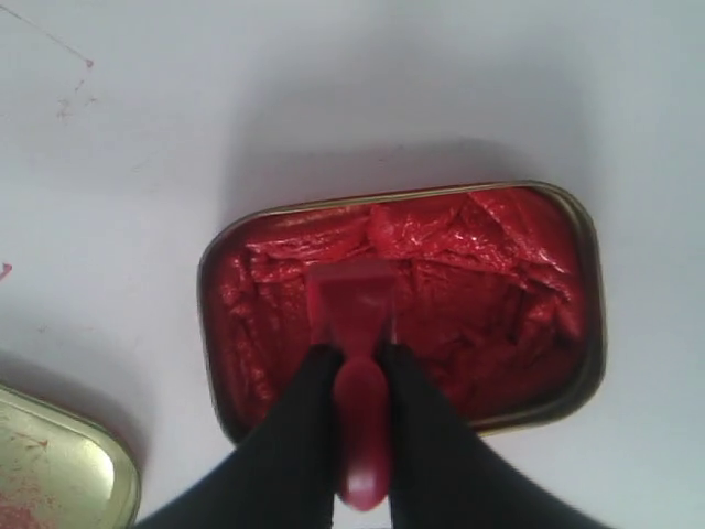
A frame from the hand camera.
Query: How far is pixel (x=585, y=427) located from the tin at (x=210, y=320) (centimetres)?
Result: The distance is about 14.6 cm.
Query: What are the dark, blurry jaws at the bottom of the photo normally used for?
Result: They are used for gripping and holding objects.
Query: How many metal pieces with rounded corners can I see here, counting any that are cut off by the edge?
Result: Two
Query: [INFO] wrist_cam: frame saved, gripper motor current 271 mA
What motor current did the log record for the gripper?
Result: 271 mA
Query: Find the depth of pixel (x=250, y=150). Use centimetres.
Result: The depth is 18.7 cm.
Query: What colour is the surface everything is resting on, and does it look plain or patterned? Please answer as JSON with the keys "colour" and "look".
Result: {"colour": "white", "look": "plain, with a few red marks"}
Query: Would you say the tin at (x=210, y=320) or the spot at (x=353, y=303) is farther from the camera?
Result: The tin is the more distant one.
